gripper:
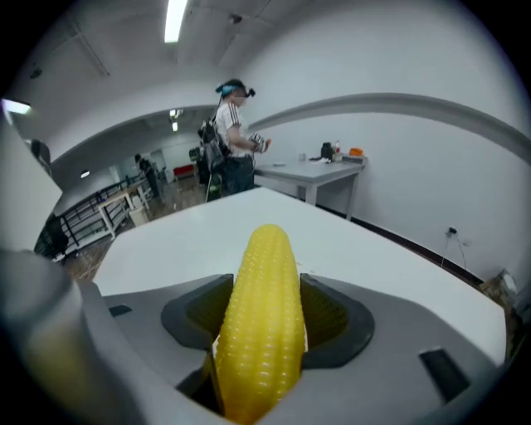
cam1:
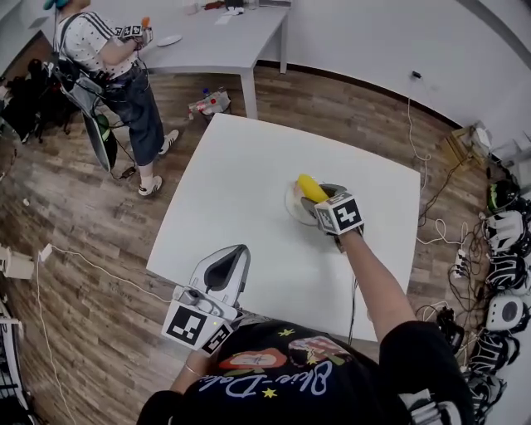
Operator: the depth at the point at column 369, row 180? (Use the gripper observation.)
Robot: roughly 1.15 m
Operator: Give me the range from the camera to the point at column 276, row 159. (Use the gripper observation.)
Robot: roughly 2.22 m
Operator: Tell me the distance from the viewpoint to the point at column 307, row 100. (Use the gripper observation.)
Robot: roughly 1.25 m
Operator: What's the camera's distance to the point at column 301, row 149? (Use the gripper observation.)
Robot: roughly 1.73 m
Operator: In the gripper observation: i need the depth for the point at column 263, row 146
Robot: roughly 1.05 m
